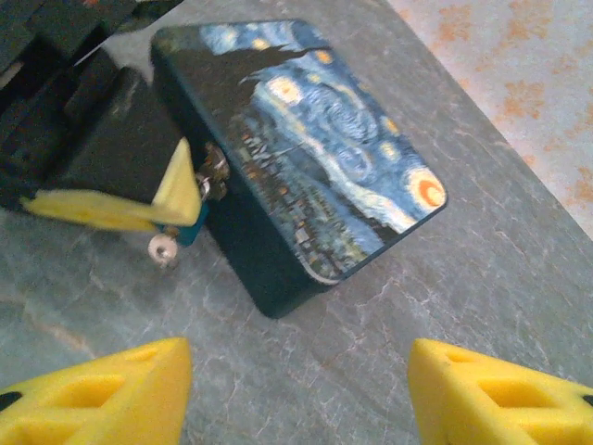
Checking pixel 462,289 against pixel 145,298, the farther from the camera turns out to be pixel 462,289.
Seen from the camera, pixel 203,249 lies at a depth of 9.1 in.
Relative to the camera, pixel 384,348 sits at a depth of 9.9 in.
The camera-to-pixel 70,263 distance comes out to 7.7 in.
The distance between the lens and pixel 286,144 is 7.9 in.
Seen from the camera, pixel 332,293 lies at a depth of 10.0 in.
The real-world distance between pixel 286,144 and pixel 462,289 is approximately 8.3 in.
